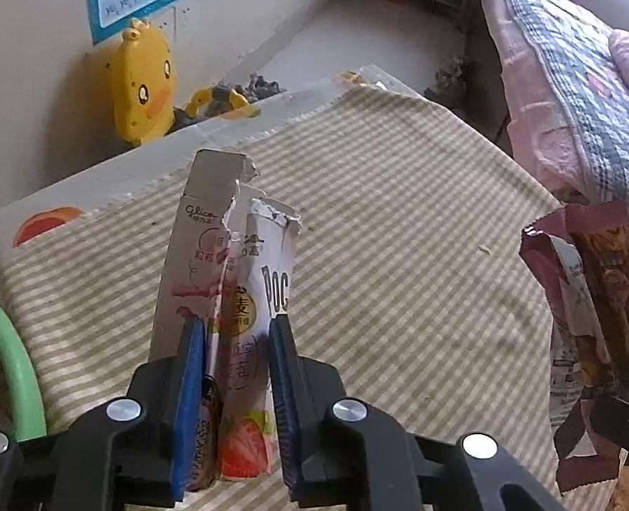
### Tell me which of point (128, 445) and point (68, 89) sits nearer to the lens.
Point (128, 445)

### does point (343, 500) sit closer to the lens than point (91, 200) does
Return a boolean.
True

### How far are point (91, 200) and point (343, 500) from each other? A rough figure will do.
33 cm

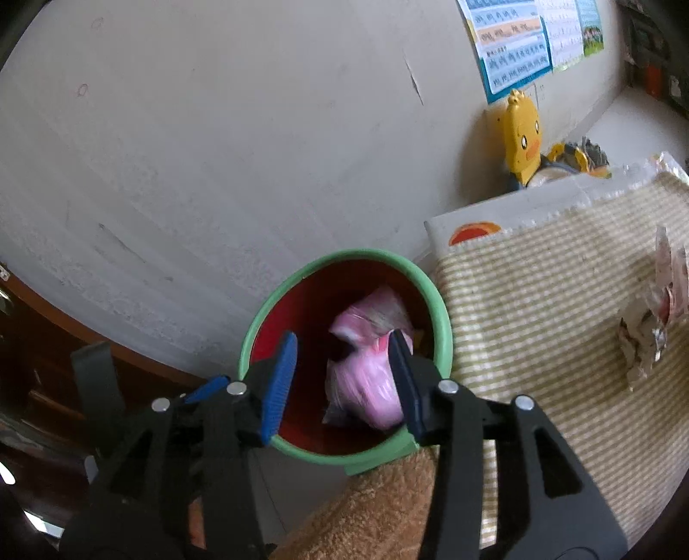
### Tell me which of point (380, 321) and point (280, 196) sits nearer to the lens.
Point (380, 321)

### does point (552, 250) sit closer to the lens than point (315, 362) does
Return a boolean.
True

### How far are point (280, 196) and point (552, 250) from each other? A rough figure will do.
41 cm

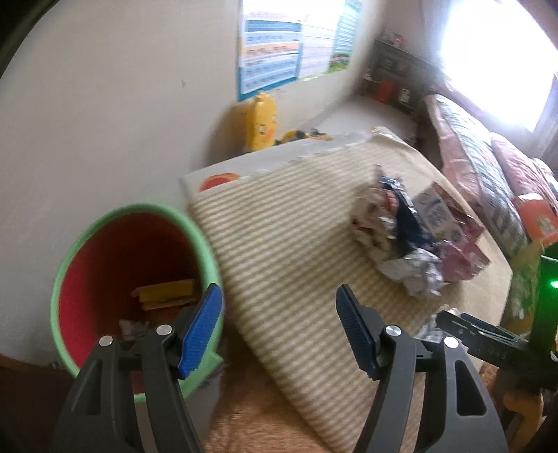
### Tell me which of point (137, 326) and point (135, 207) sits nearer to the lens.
Point (135, 207)

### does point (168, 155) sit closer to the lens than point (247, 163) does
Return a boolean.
False

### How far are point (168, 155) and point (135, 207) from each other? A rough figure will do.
31 cm

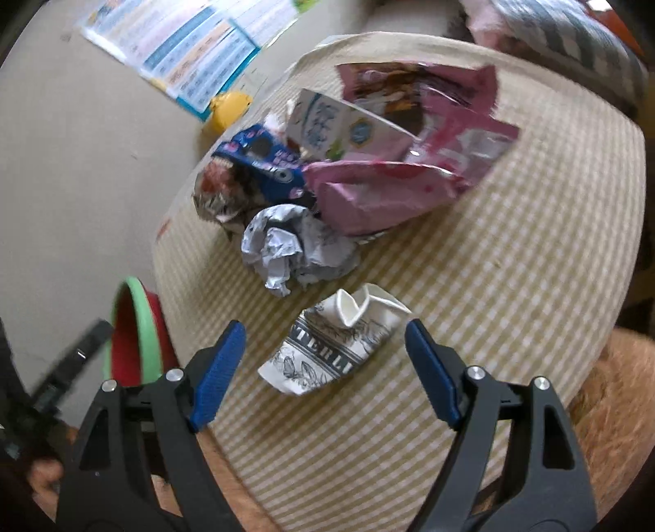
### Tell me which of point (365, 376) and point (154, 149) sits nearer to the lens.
Point (365, 376)

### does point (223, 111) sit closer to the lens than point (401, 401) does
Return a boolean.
False

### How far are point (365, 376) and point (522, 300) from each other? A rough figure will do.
11 cm

